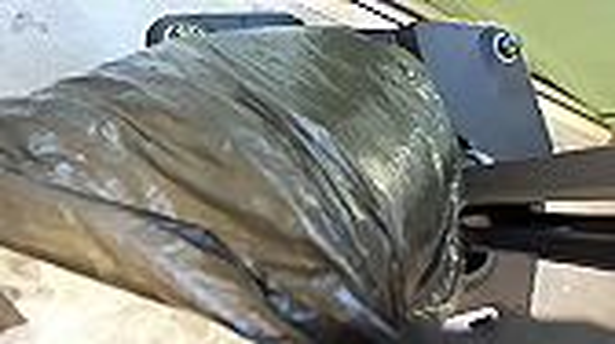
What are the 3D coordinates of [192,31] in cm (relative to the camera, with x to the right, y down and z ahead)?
(-16.0, -19.7, 46.3)

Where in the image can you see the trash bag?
[239, 173]

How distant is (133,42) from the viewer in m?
0.694

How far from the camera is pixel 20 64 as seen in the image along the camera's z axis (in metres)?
0.633

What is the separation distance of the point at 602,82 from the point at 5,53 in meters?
1.588

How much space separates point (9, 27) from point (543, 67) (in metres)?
1.357

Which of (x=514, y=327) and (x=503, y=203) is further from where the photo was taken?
(x=503, y=203)

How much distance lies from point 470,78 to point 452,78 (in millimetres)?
38

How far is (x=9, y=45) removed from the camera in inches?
24.91

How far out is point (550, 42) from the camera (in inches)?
38.86

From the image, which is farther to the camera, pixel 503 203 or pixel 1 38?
pixel 1 38

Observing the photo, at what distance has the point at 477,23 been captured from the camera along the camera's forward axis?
611mm

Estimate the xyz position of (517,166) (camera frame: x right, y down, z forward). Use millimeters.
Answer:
(155, -4, 245)

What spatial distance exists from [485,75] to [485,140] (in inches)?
4.96

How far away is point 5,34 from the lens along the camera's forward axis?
2.078ft

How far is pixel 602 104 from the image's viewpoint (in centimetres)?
112.1

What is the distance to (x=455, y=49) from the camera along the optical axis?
23.16 inches

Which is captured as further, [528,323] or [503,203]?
[503,203]
